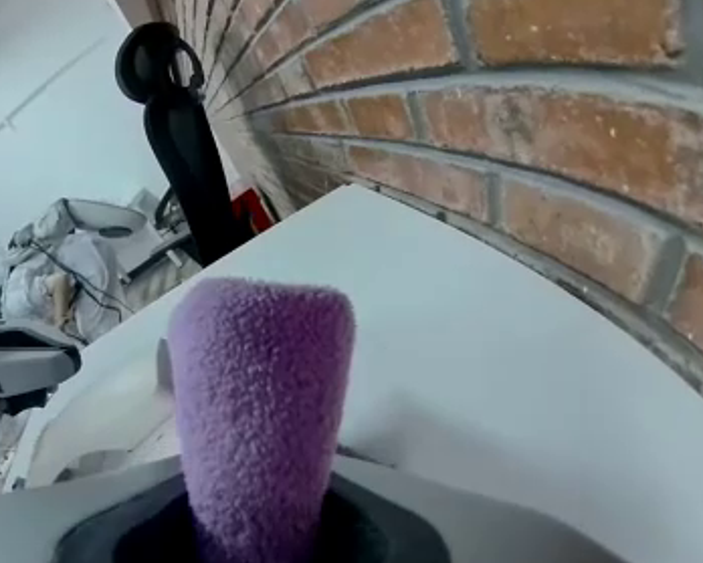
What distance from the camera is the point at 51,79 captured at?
1630 millimetres

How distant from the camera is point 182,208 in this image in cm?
52.6

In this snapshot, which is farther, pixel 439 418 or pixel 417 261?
pixel 417 261

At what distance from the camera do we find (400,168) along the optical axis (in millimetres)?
310

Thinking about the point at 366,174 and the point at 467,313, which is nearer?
the point at 467,313

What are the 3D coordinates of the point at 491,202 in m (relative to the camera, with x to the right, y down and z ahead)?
(0.105, -0.057, 0.227)

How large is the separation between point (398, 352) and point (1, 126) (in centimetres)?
380.3

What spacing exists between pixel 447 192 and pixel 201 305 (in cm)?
25.2

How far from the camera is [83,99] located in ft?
6.148

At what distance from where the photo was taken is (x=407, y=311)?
0.744 ft

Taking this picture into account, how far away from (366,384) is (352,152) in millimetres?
297

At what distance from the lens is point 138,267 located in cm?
288.7

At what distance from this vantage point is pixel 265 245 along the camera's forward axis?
1.275ft

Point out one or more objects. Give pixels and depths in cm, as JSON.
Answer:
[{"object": "cloth", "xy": [259, 448], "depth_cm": 5.3}]

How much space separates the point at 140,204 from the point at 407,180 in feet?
9.904

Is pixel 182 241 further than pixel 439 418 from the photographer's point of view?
Yes

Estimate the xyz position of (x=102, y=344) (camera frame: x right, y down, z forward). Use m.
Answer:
(-0.364, 0.094, 0.346)

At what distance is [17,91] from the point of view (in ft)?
4.820
